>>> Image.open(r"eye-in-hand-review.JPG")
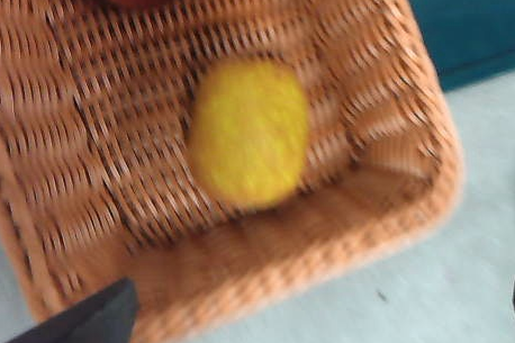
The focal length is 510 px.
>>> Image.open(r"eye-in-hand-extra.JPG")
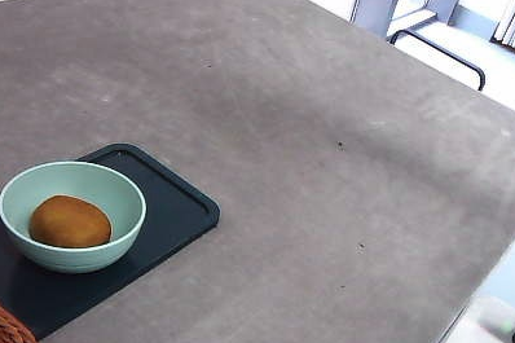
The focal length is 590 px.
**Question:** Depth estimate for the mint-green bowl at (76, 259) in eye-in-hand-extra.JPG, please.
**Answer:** About 49.6 centimeters

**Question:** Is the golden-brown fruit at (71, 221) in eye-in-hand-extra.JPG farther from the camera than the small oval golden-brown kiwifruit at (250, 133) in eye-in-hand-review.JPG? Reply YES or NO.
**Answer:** YES

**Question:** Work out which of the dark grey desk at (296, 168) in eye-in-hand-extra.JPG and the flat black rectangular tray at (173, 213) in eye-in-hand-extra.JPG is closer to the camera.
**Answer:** The flat black rectangular tray

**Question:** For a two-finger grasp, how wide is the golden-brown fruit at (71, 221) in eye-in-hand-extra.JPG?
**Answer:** About 6.8 centimeters

